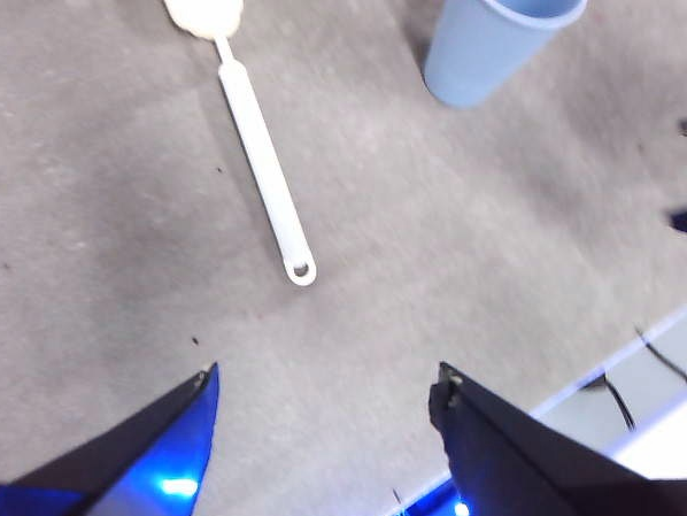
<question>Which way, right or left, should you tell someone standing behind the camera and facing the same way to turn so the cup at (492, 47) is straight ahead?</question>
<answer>right</answer>
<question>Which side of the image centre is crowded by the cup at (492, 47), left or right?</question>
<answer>right</answer>
